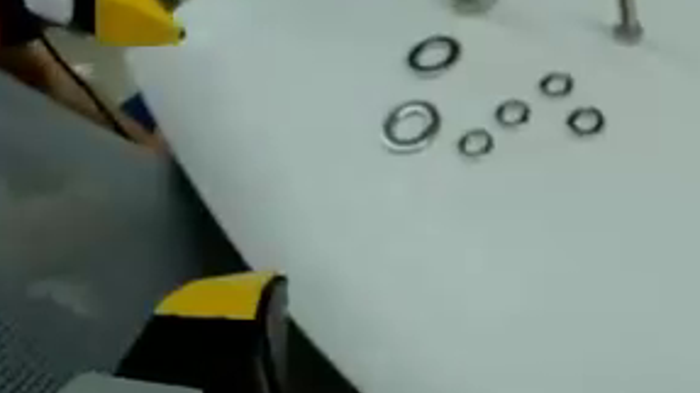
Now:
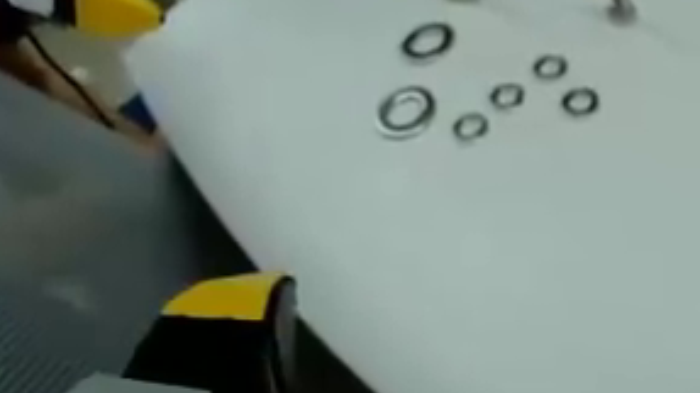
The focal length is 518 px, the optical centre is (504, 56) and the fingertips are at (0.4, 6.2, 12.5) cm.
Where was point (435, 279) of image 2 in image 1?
[437, 298]
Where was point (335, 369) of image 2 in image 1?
[329, 375]
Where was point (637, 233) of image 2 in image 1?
[641, 256]
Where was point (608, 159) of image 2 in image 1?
[613, 179]
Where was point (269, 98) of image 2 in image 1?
[271, 105]
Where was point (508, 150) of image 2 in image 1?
[513, 167]
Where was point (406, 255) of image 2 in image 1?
[408, 272]
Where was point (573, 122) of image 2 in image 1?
[578, 140]
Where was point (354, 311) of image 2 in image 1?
[351, 317]
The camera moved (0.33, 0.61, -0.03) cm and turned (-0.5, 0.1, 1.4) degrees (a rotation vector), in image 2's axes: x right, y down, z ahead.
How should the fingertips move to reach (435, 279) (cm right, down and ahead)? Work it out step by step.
Match in image 1: (437, 298)
Lens distortion: too large to triangulate
Estimated depth ≈ 20.6 cm
Right of the camera ≈ -3.0 cm
Down from the camera ≈ 9.6 cm
Offset = (right, down, depth) - fingertips = (-3.0, 9.6, 20.6) - (0.4, 6.2, 12.5) = (-3.4, 3.4, 8.1) cm
Between the fingers? no
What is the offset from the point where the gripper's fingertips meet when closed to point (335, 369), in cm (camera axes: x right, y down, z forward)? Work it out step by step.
Match in image 1: (329, 375)
Lens distortion: too large to triangulate
Estimated depth ≈ 18.8 cm
Right of the camera ≈ -7.4 cm
Down from the camera ≈ 13.8 cm
Offset = (right, down, depth) - fingertips = (-7.4, 13.8, 18.8) - (0.4, 6.2, 12.5) = (-7.8, 7.6, 6.3) cm
Between the fingers? no
